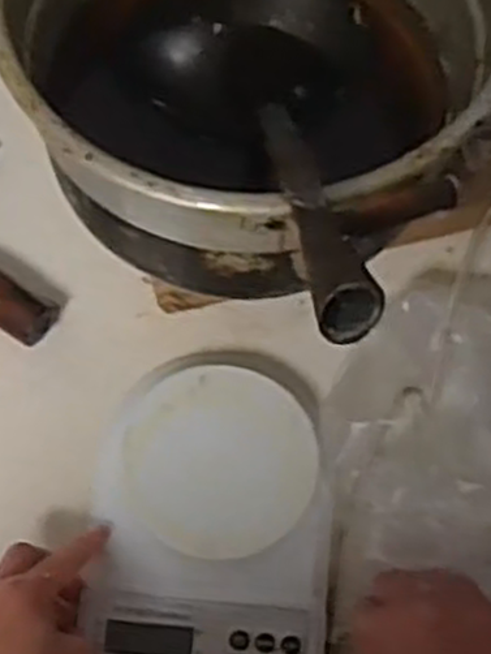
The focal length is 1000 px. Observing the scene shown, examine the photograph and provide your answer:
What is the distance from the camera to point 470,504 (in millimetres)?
550

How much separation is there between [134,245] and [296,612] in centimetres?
23.1

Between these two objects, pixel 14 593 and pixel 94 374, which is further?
pixel 94 374

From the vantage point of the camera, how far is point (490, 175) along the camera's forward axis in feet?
2.204

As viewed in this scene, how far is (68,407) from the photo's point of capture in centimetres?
62.3

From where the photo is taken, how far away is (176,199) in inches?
18.65

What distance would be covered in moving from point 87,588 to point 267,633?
0.108 meters

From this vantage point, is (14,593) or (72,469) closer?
(14,593)

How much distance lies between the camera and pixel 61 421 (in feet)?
2.035

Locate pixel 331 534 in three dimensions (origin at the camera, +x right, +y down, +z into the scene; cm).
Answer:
(5.1, 12.4, 59.1)

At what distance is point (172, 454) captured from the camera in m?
0.592

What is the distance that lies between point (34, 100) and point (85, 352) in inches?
7.48

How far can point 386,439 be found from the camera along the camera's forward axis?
0.619m

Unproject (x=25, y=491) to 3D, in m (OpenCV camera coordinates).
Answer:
(-0.138, 0.103, 0.609)

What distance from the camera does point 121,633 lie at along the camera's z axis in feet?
1.838

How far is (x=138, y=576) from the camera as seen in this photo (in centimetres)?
57.0

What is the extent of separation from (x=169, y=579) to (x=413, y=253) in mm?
268

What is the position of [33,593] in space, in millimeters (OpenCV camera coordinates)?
(-108, 136, 491)

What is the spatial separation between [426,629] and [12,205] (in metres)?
0.381

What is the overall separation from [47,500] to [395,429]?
0.221 metres
